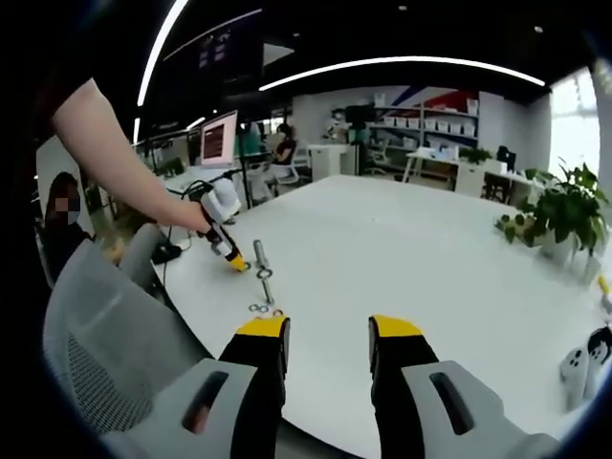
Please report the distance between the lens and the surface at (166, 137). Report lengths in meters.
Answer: Approximately 4.071m
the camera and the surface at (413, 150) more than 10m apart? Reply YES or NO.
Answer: NO
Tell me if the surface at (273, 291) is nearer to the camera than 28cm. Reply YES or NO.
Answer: NO
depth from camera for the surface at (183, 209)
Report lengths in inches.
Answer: Approximately 11.9in
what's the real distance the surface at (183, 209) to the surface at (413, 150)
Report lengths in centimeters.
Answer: Approximately 526.4cm
